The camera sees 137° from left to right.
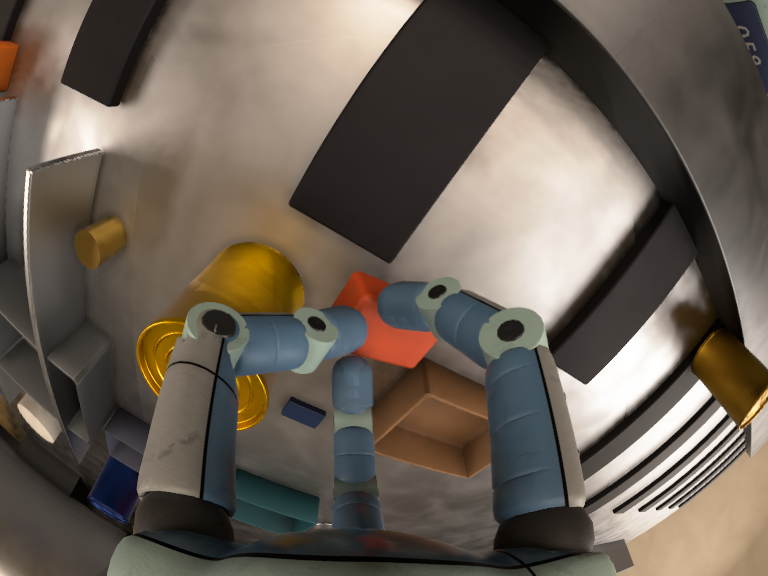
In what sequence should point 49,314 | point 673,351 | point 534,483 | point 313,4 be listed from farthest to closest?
point 673,351
point 49,314
point 313,4
point 534,483

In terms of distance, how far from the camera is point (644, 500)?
0.459m

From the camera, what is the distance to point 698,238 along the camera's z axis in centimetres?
14.3

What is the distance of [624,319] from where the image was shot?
0.183 metres

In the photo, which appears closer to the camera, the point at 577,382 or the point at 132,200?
the point at 132,200

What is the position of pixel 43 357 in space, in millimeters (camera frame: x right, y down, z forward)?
(-253, 52, 138)

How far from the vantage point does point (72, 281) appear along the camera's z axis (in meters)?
0.156

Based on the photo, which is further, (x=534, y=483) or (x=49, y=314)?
(x=49, y=314)

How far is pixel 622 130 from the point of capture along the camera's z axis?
5.07 inches

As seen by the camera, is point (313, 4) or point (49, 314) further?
point (49, 314)

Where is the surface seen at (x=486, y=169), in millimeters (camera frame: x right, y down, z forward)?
(52, -60, 151)

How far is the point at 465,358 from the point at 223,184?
0.183m

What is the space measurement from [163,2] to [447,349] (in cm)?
27.4

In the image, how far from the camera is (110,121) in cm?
12.5

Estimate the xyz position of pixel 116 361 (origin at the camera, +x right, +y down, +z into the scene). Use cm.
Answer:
(-23.8, 6.6, 21.2)

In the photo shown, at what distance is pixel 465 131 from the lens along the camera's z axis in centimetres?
13.1

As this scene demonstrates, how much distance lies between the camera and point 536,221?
16.4cm

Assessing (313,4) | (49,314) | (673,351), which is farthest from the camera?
(673,351)

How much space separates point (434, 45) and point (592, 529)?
0.167 meters

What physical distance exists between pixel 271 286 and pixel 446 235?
0.093 meters

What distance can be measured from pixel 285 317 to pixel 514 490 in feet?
0.253

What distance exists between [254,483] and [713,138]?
1.506 feet

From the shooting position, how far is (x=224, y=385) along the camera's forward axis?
2.45 inches
